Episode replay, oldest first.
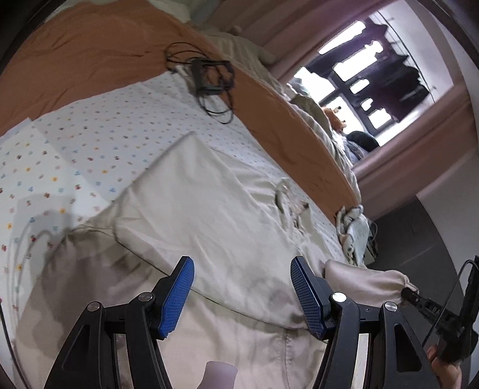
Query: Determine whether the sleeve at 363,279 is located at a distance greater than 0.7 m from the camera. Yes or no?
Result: no
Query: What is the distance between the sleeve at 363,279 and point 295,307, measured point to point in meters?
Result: approximately 0.171 m
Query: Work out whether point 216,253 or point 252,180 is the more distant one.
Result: point 252,180
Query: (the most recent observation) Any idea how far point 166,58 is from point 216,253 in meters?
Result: approximately 0.526 m
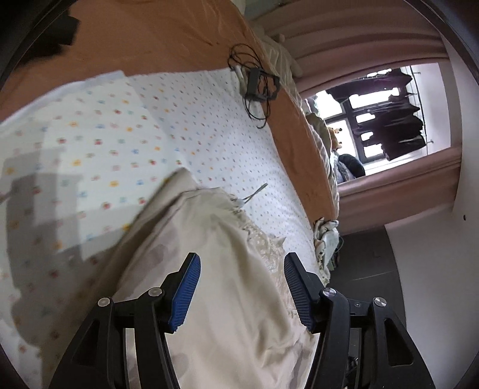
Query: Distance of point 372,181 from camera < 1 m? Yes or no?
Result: no
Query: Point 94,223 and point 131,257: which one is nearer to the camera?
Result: point 94,223
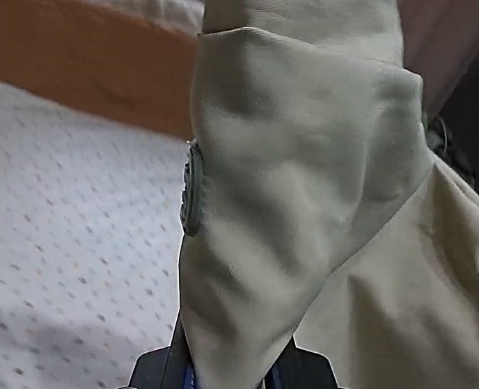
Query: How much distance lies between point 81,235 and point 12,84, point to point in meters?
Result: approximately 0.344 m
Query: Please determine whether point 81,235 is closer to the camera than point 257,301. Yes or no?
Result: no
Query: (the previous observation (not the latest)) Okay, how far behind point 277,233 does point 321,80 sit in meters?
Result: approximately 0.541 m
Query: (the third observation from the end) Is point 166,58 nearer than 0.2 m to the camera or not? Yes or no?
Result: no
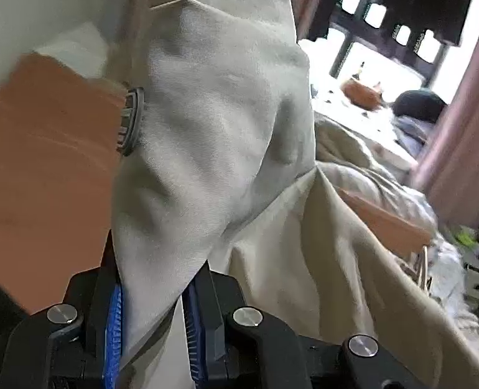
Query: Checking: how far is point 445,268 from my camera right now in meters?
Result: approximately 1.225 m
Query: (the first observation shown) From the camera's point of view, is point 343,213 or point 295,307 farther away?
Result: point 343,213
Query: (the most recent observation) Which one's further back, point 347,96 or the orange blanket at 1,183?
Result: point 347,96
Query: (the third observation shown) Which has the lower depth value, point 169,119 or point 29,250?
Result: point 29,250
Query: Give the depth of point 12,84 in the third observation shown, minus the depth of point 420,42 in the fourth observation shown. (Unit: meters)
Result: -1.325 m
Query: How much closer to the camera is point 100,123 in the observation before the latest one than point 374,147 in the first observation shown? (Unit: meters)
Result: 0.745 m
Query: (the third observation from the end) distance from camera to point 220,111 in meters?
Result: approximately 0.406 m
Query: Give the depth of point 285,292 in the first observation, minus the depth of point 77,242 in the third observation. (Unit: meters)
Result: -0.182 m
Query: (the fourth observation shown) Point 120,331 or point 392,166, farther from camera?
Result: point 392,166
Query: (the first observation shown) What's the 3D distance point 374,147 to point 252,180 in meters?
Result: approximately 1.660 m
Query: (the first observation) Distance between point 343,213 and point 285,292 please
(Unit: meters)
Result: approximately 0.654 m
